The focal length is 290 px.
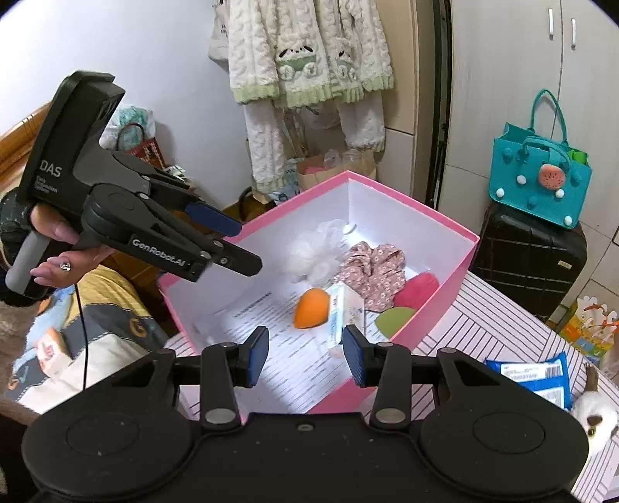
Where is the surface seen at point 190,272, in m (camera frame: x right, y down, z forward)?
(-0.068, 0.003, 0.164)

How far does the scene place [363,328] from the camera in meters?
0.310

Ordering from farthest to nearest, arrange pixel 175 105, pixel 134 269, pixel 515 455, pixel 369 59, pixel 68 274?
1. pixel 175 105
2. pixel 134 269
3. pixel 369 59
4. pixel 68 274
5. pixel 515 455

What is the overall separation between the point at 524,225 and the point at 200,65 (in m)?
1.375

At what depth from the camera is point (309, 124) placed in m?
1.237

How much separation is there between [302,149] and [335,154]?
1.160ft

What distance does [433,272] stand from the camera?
1.105 ft

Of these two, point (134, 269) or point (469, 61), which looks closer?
point (469, 61)

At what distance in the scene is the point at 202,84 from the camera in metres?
1.060

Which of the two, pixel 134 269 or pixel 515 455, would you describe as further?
pixel 134 269

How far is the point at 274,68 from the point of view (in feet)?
2.111

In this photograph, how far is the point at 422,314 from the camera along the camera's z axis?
22.5 centimetres

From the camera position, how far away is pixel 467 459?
0.133 ft

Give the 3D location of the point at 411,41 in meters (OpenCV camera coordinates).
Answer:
(0.372, -0.782, 0.717)

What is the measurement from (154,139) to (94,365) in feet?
2.905

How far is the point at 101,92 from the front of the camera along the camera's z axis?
10.8cm

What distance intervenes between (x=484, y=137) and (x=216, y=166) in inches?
47.01

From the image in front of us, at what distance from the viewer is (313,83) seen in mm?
719

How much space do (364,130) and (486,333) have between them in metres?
0.956

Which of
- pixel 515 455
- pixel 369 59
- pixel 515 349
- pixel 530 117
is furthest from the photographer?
pixel 369 59

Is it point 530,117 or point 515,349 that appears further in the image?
point 530,117

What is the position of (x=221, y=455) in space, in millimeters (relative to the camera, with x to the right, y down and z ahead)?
(-17, 38, 48)

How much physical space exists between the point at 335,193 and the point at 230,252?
22.1cm
